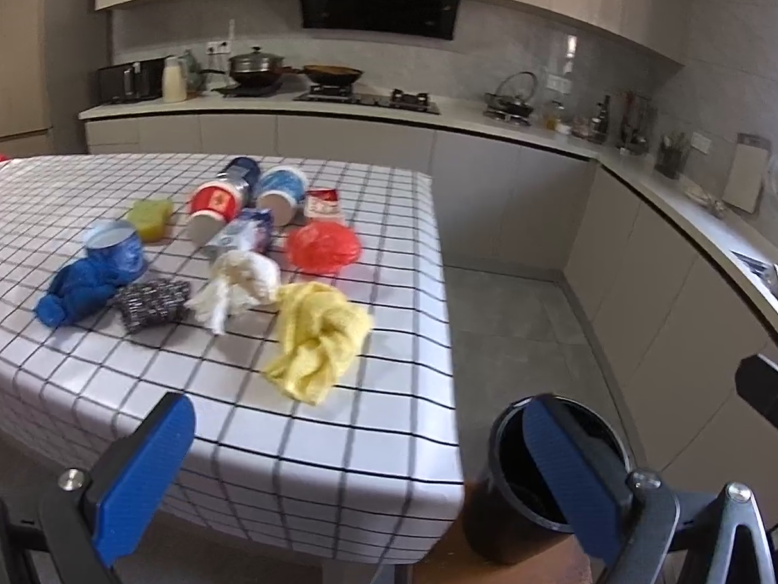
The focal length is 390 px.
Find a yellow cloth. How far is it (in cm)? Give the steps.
Position in the image: (322, 331)
Edge pixels: (279, 325), (351, 362)
Apparent size = sqrt((351 - 279)^2 + (362 - 325)^2) = 81 px
Real size: about 6.5 cm
Depth = focal length * real size / apparent size = 390 * 6.5 / 81 = 31.3 cm
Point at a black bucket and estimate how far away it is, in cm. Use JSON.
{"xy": [514, 518], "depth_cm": 42.3}
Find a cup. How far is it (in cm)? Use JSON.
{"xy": [279, 191], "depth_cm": 50.8}
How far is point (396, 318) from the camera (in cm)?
39.0
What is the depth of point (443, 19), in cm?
174.3
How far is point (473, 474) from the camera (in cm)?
112.0
